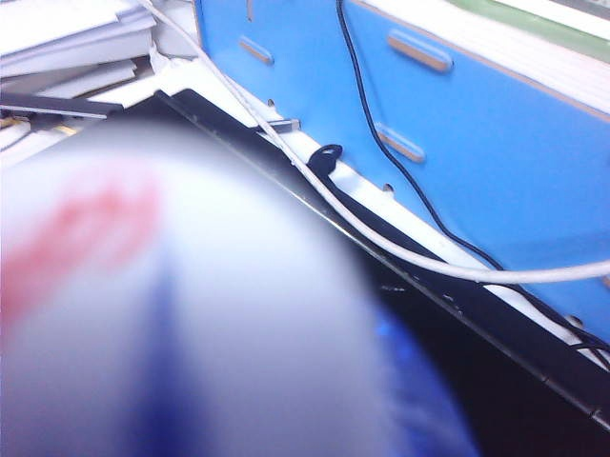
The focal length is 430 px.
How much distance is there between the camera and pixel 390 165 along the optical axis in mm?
291

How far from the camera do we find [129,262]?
0.785 ft

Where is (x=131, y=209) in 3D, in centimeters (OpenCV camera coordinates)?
(-10.9, -1.0, 26.3)

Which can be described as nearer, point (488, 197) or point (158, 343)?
point (158, 343)

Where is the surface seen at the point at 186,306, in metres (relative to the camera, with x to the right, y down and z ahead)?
(-0.063, 0.040, 0.222)

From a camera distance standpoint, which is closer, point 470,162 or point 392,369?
point 392,369

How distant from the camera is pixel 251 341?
21.0cm

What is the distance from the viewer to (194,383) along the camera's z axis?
19.7 centimetres

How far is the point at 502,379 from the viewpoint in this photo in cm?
20.0

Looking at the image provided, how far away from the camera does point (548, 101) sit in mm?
195

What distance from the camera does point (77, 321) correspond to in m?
0.217

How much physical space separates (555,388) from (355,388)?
92 millimetres

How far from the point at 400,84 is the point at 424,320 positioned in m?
0.134

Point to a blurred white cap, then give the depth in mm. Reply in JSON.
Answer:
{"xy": [191, 305], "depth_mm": 222}

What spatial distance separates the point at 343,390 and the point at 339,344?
2.2cm

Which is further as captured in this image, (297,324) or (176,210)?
(176,210)

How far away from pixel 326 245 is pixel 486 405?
0.366 feet

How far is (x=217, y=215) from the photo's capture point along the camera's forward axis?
261mm
